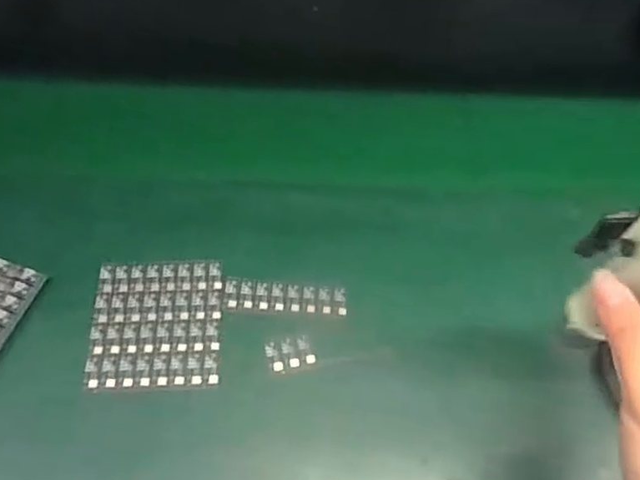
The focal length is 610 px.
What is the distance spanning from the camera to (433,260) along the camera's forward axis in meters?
0.50

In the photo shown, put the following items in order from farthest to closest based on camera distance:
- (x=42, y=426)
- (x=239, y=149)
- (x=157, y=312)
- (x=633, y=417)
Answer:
(x=239, y=149) → (x=157, y=312) → (x=42, y=426) → (x=633, y=417)

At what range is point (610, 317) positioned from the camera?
30.5 cm

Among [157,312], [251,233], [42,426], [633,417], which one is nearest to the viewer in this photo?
[633,417]

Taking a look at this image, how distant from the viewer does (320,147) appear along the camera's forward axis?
1.934 feet

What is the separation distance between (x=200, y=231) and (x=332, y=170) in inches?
5.32

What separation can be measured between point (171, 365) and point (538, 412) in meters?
0.28

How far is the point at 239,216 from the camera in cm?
53.7

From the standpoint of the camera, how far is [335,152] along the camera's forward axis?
58.1 cm

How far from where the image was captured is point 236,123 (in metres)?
0.61

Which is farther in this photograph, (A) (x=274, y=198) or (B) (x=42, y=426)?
(A) (x=274, y=198)

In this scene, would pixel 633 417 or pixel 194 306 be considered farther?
pixel 194 306

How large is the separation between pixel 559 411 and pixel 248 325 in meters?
0.24

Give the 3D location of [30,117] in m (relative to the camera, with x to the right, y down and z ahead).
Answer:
(-0.263, -0.111, 0.556)

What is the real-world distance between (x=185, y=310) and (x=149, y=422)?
0.09m

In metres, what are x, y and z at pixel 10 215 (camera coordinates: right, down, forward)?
(-0.249, -0.019, 0.493)

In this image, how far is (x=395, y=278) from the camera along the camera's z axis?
0.50 meters

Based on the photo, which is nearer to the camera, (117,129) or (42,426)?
(42,426)

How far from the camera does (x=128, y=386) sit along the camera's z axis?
0.43 m

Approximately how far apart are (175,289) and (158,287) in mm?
13

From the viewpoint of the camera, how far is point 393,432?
441 millimetres

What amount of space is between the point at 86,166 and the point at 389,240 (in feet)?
0.89

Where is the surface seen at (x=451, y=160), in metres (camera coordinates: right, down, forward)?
(0.118, -0.071, 0.549)
